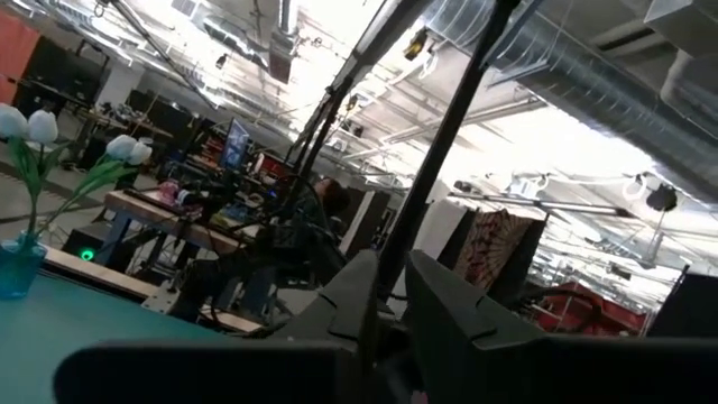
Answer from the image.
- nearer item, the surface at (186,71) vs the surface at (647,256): The surface at (647,256).
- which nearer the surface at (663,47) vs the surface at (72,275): The surface at (72,275).
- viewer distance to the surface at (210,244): 172 cm.
